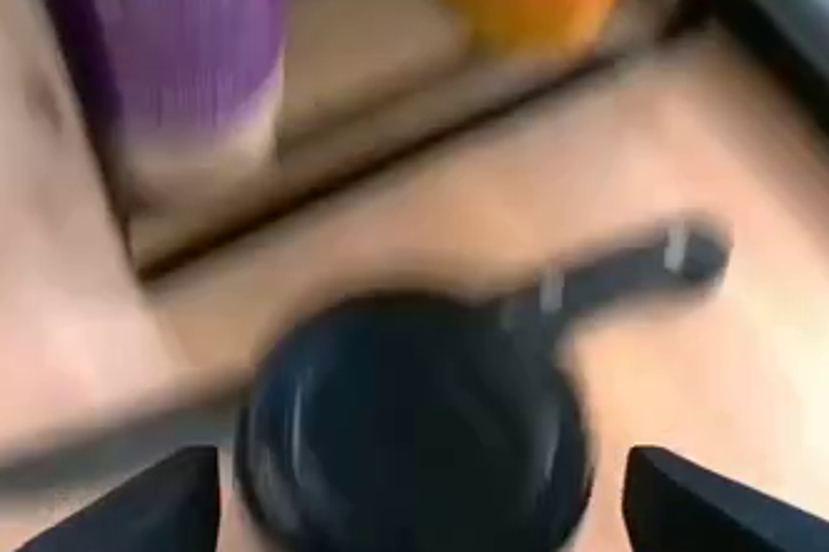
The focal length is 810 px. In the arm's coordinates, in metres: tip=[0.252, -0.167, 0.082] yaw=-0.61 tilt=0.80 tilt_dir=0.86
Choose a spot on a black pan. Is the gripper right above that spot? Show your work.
Black pan: at (408, 475)
Going straight down, the gripper lands at: (425, 485)
Error right in the picture ≈ -0.003 m
Error up in the picture ≈ 0.002 m
Picture right, in the arm's axes = (cos(yaw), sin(yaw)) = (cos(-0.61), sin(-0.61)) = (0.820, -0.573)
Picture up, in the arm's axes = (-sin(yaw), cos(yaw)) = (0.573, 0.820)
Move = error right × picture right + error up × picture up = -0.003 × (0.820, -0.573) + 0.002 × (0.573, 0.820) = (-0.001, 0.003) m
Goal = tip + move = (0.252, -0.167) + (-0.001, 0.003) = (0.251, -0.164) m
Distance to move = √((-0.001)² + 0.003²) = 0.003 m
Lined up (within 0.02 m)? 0.003 < 0.02, so yes
